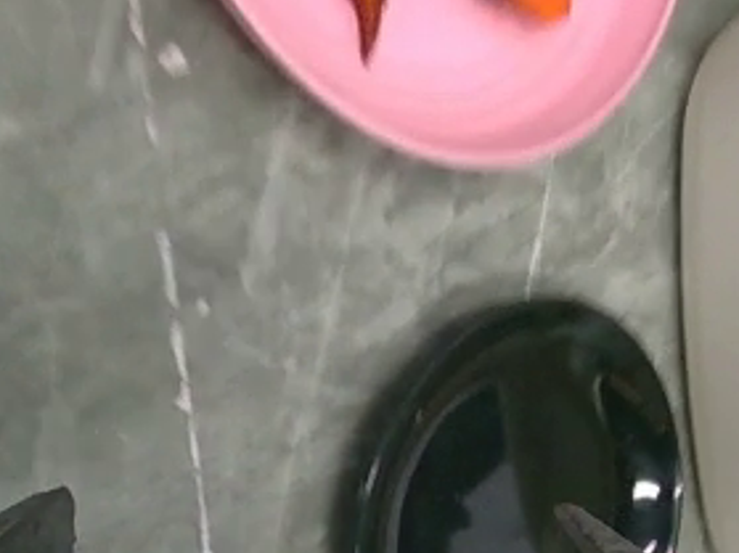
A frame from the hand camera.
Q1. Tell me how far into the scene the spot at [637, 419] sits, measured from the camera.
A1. I'd estimate 13.8 inches.

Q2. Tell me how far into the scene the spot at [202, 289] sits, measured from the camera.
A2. I'd estimate 10.5 inches.

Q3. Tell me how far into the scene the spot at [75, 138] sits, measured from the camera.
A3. I'd estimate 9.6 inches.

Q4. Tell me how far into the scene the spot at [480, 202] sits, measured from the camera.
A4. I'd estimate 12.9 inches.

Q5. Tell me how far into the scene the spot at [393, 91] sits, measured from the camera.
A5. I'd estimate 11.8 inches.

